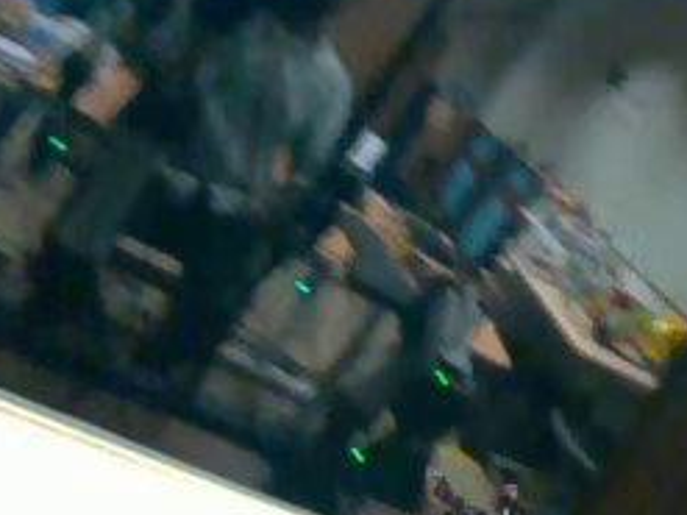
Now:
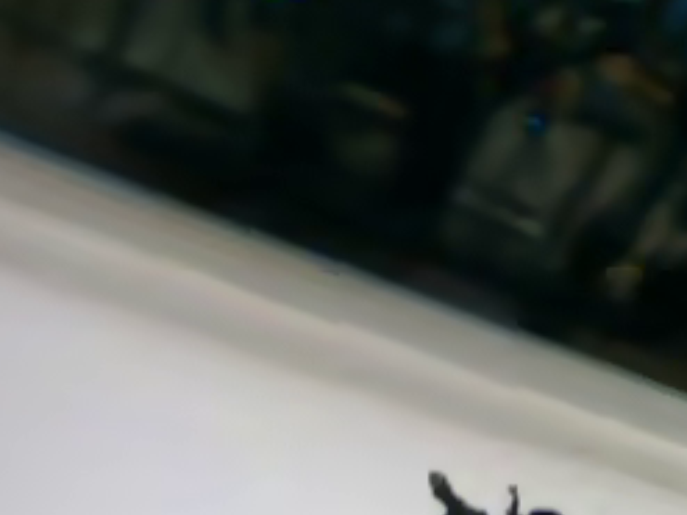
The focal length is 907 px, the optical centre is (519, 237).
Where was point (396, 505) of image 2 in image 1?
out of view
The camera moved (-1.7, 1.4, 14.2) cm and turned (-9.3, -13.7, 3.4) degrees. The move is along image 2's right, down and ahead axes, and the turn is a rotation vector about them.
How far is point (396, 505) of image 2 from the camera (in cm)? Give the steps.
In image 1: out of view, so can't triangulate
Depth ≈ 48.4 cm
